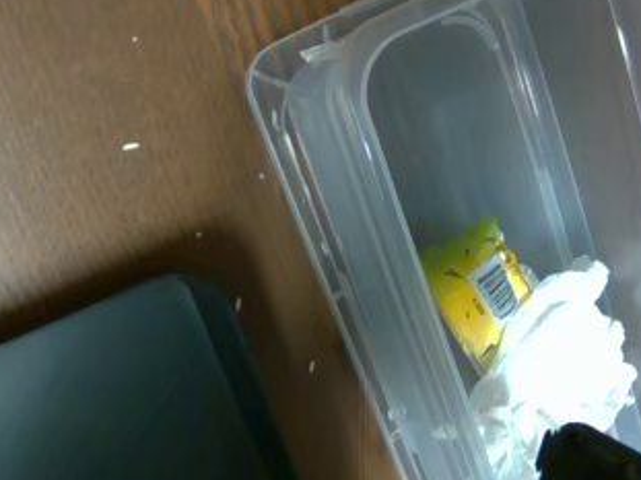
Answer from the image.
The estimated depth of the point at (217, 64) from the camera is 291 mm.
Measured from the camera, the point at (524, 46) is 341 mm away.
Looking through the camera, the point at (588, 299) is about 334 mm away.
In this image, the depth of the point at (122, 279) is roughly 291 mm.
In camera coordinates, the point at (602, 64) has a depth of 335 mm.
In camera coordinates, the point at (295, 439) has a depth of 336 mm.
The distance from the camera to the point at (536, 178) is 359 mm.
